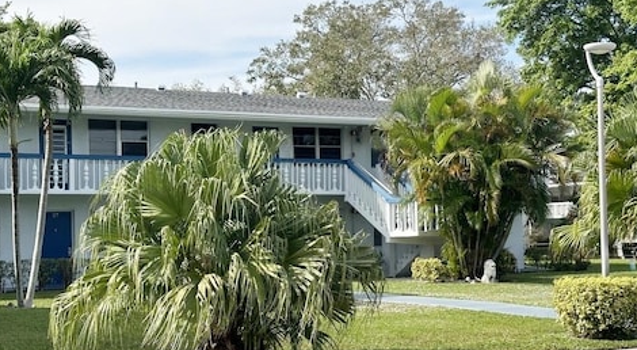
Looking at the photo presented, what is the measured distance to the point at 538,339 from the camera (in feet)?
48.0

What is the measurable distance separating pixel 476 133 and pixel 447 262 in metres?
3.65

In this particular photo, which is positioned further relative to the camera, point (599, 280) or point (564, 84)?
point (564, 84)

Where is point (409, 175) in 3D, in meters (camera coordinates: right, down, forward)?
(2.36, 0.02, 27.13)

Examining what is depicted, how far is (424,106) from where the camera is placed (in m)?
27.3

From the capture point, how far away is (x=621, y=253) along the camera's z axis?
42.3 metres

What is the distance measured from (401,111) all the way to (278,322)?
16.6m

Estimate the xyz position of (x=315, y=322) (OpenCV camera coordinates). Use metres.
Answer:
(-0.04, 1.61, 11.54)

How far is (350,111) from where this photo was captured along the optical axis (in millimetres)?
33189

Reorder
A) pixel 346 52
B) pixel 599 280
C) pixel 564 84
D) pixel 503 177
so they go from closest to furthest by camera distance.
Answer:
1. pixel 599 280
2. pixel 503 177
3. pixel 564 84
4. pixel 346 52

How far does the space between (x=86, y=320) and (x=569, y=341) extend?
676cm

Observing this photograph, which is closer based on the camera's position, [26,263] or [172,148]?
[172,148]

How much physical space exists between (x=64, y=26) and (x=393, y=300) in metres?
8.55

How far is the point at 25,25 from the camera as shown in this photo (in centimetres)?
2075

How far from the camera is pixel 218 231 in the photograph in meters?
11.2

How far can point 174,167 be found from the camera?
1178cm

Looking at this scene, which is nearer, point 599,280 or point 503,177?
point 599,280

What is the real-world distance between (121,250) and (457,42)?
4614 cm

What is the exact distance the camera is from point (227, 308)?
11105 mm

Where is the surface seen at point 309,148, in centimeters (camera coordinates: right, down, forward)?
(-27, -82, 3252)

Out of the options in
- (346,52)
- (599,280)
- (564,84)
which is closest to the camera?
(599,280)

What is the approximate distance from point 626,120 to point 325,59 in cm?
3703

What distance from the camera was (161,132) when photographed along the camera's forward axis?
30.3 metres
